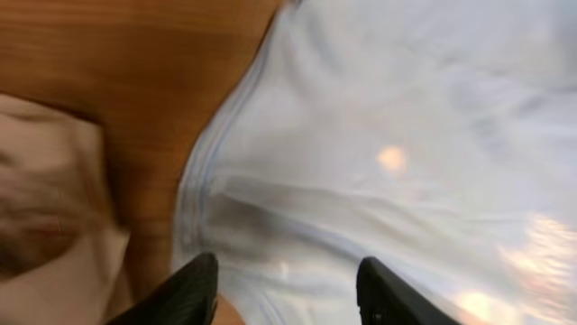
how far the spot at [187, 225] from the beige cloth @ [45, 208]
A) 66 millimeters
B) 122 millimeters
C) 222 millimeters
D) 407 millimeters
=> A
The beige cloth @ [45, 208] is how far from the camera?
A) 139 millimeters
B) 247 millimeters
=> A
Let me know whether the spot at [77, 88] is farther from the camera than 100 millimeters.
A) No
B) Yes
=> B
